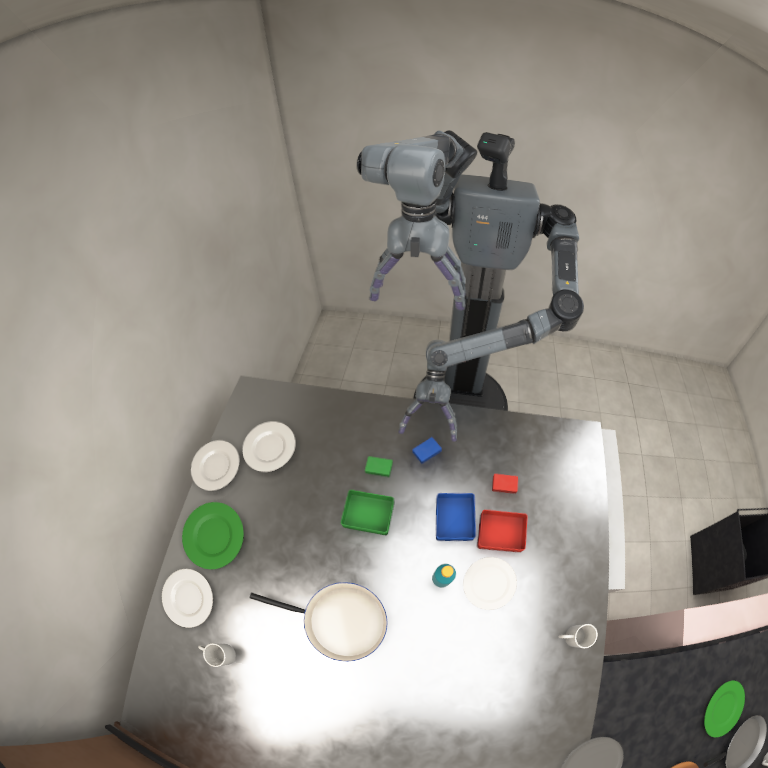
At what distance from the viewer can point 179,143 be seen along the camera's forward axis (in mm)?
1137

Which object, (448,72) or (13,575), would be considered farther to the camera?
(448,72)

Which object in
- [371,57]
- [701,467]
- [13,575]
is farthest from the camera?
[701,467]

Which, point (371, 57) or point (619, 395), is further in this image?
point (619, 395)

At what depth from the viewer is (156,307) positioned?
1263mm

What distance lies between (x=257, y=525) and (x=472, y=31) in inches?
97.28

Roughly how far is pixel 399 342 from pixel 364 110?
1720 millimetres

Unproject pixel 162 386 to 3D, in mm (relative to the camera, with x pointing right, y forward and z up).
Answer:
(-924, 1365, -10)

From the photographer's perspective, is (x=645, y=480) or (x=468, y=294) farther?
(x=645, y=480)

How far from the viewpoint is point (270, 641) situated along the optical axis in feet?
3.177

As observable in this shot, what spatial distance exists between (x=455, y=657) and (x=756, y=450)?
3.152 metres

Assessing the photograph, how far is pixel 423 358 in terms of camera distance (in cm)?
278.9

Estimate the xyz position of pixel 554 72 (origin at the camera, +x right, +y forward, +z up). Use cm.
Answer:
(89.4, 132.0, 163.4)

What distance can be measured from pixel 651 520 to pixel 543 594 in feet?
5.017

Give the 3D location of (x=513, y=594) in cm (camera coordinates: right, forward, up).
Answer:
(41.7, 101.6, -67.8)

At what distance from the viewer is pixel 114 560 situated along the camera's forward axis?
1076mm

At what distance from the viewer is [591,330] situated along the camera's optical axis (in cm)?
271.6

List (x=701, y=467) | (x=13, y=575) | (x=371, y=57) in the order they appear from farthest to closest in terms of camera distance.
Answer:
(x=701, y=467) > (x=371, y=57) > (x=13, y=575)

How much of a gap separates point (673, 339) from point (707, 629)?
8.183 feet

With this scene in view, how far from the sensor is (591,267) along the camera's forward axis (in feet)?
7.418

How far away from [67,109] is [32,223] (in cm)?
37.4

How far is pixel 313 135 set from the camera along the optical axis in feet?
6.281

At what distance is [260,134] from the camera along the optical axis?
1.684 meters
